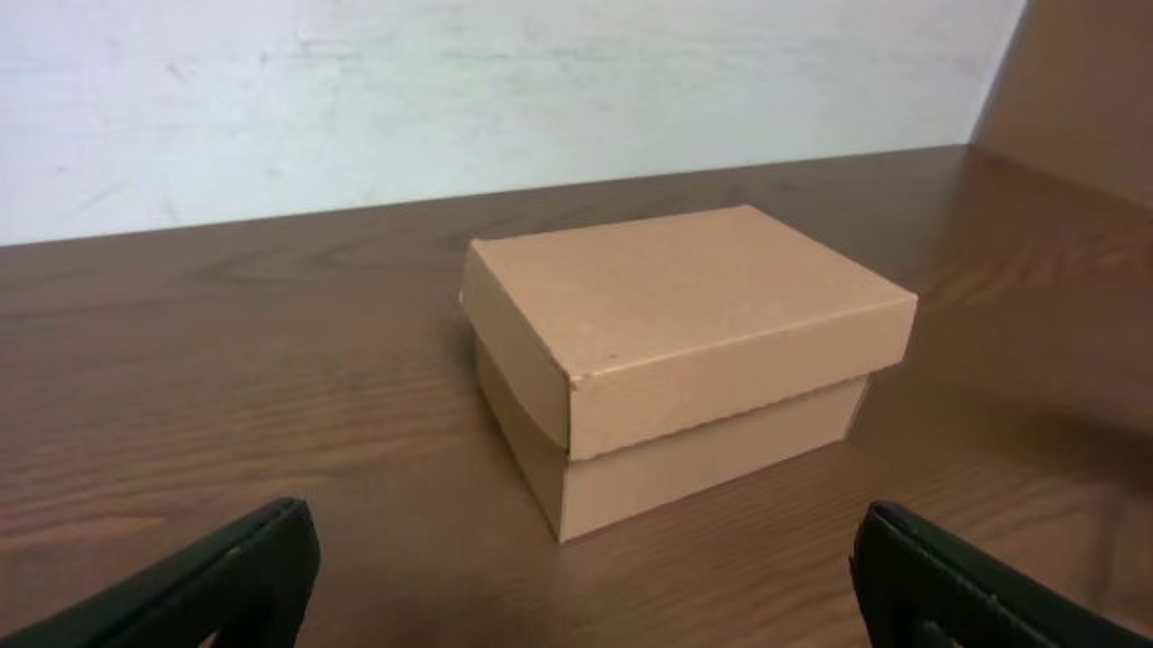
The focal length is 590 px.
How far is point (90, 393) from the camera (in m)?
0.348
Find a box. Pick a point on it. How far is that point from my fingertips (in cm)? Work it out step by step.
Where the fingertips would meet: at (574, 532), depth: about 9.5 cm
Box: at (687, 333), depth: about 25.4 cm
Forward = object depth - fingertip depth = 25.4 - 9.5 = 15.9 cm
Right of the fingertips: about 4.7 cm
Down from the fingertips: about -3.0 cm
Straight-line distance = sqrt(forward^2 + right^2 + down^2) = sqrt(15.9^2 + 4.7^2 + (-3.0)^2) = 16.8 cm
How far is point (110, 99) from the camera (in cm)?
46.0
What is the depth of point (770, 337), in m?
0.261
